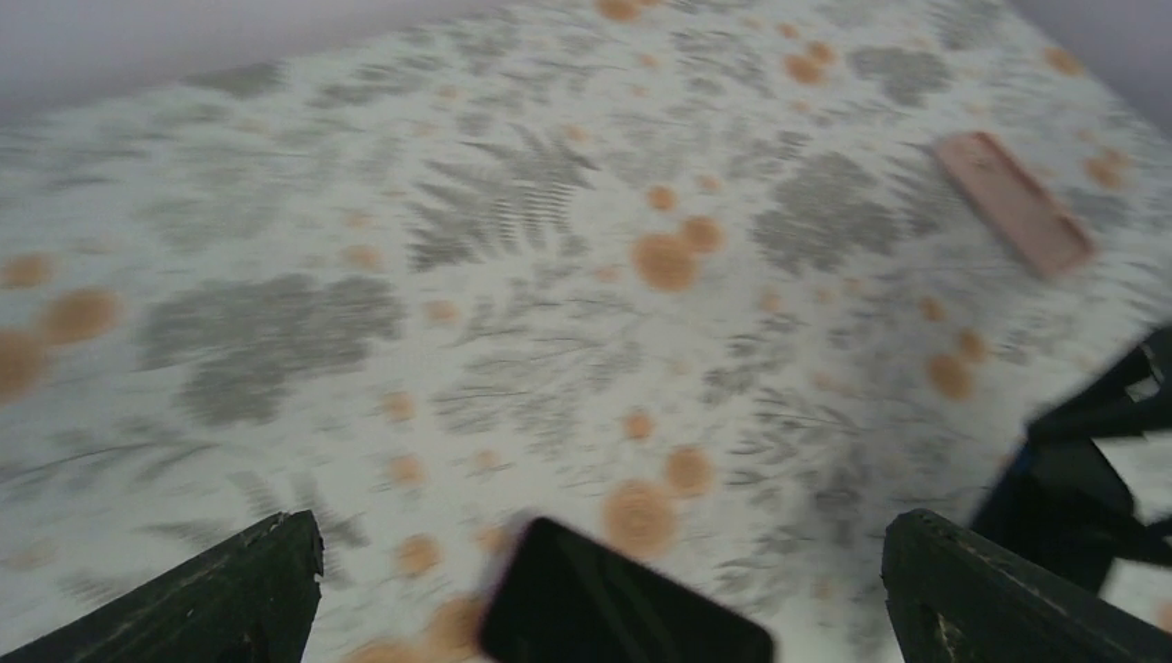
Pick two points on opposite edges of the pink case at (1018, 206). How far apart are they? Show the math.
Real size ≈ 15.6 cm
Edges: (950, 138), (1077, 265)
Size in the image = √((1077 - 950)² + (265 - 138)²) = 180 px
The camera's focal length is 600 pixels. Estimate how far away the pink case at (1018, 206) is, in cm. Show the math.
Depth = focal length × real size / size in the image = 600 × 15.6 / 180 = 52.0 cm
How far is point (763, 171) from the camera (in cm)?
47.3
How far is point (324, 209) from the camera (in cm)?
36.5
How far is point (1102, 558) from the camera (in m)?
0.307
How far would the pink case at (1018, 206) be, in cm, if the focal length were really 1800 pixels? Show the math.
Depth = focal length × real size / size in the image = 1800 × 15.6 / 180 = 156.0 cm
